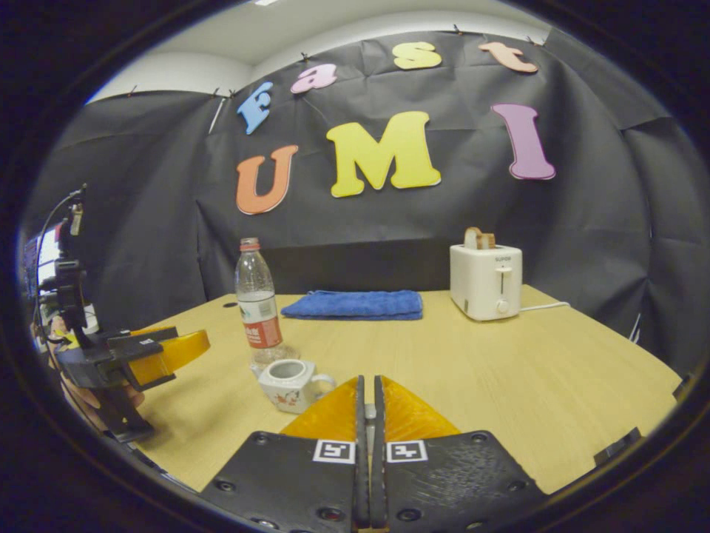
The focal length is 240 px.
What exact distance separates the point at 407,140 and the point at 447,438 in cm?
81.1

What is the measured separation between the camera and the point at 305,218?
0.82m

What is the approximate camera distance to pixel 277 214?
85.9 centimetres

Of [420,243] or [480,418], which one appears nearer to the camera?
[480,418]

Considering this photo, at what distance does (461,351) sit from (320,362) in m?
0.23

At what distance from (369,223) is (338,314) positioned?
347mm

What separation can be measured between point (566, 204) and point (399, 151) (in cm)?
56.2

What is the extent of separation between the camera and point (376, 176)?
718mm

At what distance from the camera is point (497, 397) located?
0.656 ft

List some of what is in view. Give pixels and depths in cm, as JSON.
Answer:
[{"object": "teapot", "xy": [291, 383], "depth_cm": 20.2}]

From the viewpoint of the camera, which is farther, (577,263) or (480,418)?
(577,263)

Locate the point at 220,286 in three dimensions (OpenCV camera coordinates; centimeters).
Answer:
(-64.4, 10.1, 100.1)

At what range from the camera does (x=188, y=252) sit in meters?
0.93

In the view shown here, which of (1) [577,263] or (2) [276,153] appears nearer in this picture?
(1) [577,263]

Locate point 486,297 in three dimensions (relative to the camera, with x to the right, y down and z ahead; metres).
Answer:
(0.264, 0.070, 0.423)

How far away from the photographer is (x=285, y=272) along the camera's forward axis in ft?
2.81

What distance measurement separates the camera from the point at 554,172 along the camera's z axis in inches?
17.75

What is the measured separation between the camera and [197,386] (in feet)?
0.85
